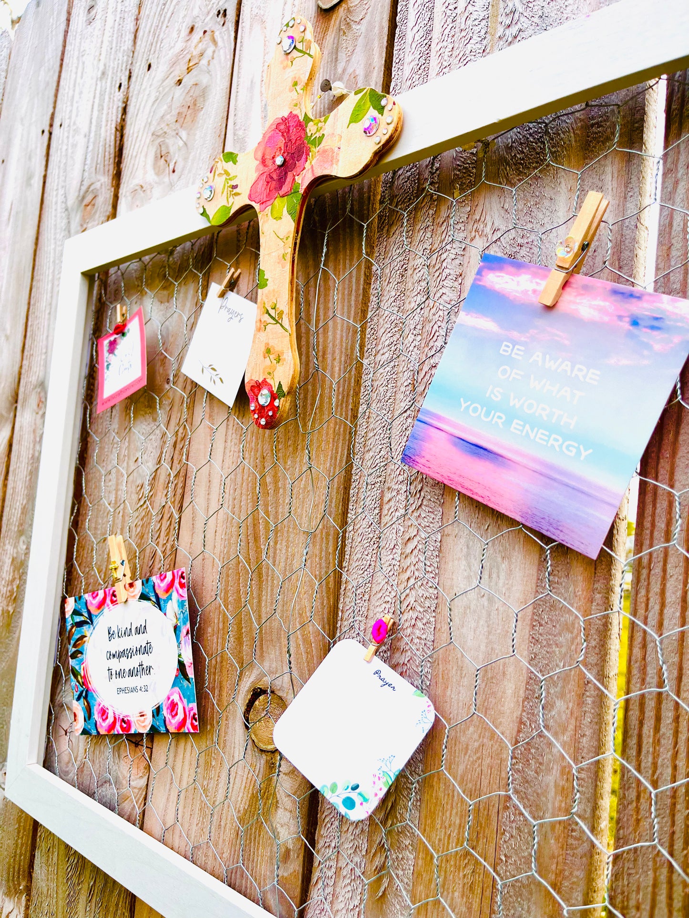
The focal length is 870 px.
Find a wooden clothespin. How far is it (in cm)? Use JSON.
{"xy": [574, 247], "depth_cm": 33.4}
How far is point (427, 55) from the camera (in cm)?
42.1
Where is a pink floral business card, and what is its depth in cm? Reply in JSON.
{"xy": [121, 362], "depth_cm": 51.8}
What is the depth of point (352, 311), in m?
0.430
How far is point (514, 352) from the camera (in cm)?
35.2
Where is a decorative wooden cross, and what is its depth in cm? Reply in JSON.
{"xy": [288, 196], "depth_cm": 40.6}
